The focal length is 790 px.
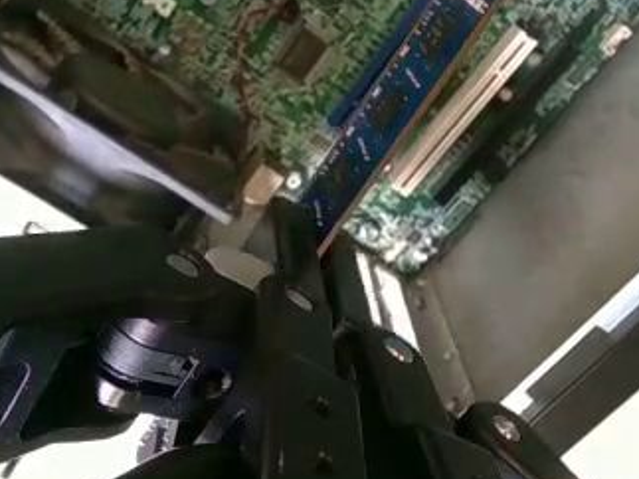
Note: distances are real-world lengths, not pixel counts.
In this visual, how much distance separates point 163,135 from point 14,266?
160 millimetres

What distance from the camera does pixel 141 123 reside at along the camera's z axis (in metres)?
0.242

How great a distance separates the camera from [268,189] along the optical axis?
0.348m

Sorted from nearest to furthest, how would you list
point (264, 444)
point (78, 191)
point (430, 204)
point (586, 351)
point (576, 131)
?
point (264, 444) < point (78, 191) < point (586, 351) < point (576, 131) < point (430, 204)

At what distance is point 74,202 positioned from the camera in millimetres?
217

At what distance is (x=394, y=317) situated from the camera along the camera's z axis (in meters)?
0.357

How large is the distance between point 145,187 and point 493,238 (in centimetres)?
19.3

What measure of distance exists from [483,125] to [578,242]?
8.1 centimetres

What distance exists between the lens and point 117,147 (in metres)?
0.214

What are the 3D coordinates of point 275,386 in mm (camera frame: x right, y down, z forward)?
(-5, 17, 90)

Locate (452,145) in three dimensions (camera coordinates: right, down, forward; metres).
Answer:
(0.061, -0.043, 0.371)

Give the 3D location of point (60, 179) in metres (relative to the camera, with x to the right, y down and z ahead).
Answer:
(-0.072, -0.017, 0.215)

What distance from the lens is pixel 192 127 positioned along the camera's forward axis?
10.63 inches

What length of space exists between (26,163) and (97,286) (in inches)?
5.18

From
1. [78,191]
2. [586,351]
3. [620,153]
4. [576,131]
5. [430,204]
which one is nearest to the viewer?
[78,191]

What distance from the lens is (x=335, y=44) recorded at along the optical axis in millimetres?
347

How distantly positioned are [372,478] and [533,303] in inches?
8.92

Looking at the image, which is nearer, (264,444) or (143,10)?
(264,444)

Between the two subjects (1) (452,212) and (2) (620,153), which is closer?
(2) (620,153)

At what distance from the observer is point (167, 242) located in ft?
0.371

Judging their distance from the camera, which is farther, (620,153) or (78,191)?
(620,153)

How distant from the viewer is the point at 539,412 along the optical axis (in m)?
0.247
